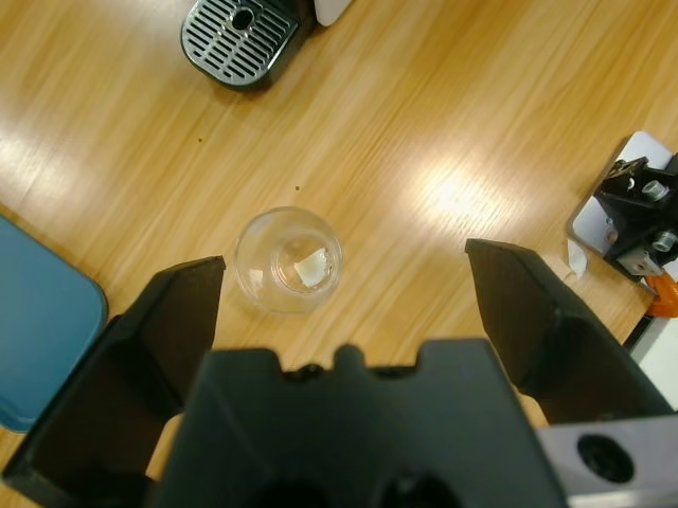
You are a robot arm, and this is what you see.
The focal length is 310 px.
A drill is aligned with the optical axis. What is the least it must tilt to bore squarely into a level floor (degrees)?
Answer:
3 deg
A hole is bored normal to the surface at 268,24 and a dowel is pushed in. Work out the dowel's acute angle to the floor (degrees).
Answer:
86 deg
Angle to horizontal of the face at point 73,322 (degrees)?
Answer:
3 deg
